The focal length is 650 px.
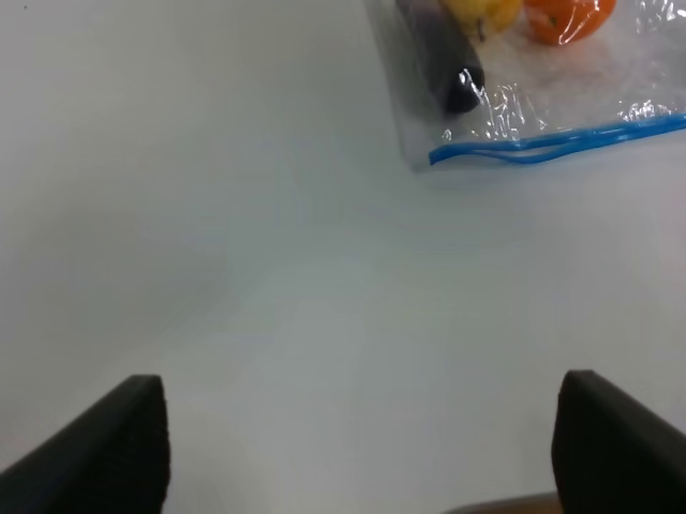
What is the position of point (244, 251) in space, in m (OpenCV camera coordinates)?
(-0.063, -0.006, 0.392)

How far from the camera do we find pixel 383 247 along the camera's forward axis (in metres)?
0.399

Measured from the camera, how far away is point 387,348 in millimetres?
366

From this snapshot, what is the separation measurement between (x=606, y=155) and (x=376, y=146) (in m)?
0.159

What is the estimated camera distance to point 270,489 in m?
0.324

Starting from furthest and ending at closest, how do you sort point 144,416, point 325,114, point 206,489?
point 325,114 > point 206,489 > point 144,416

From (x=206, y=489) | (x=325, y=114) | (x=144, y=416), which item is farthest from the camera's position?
(x=325, y=114)

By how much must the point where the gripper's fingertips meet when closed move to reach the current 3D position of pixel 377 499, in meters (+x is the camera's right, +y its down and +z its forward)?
(0.011, 0.088, 0.201)

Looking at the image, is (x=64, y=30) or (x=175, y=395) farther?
(x=64, y=30)

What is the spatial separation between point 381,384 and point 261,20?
296 mm

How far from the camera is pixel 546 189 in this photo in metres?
0.432

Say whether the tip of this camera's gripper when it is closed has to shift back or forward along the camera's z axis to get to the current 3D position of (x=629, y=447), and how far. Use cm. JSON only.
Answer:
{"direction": "back", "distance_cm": 2.8}

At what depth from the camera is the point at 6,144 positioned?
0.420 metres

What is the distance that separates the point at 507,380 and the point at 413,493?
0.082m

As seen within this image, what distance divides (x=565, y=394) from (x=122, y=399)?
78 millimetres

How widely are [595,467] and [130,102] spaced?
411 mm

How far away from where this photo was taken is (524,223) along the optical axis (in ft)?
1.364

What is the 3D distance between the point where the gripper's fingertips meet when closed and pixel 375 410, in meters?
0.230

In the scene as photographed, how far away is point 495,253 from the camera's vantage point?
0.403 m

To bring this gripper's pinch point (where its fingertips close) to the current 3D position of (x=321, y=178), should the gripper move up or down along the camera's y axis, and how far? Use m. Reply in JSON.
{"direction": "up", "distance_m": 0.084}

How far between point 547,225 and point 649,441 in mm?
336

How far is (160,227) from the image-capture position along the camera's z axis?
1.298 ft

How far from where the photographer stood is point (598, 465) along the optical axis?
4.18 inches

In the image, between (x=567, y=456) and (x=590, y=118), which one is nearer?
(x=567, y=456)

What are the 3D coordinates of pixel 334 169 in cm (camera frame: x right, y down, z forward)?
(-0.9, -6.0, 42.6)

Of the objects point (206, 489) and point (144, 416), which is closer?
point (144, 416)

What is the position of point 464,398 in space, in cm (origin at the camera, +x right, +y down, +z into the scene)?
(6.3, 7.5, 35.4)
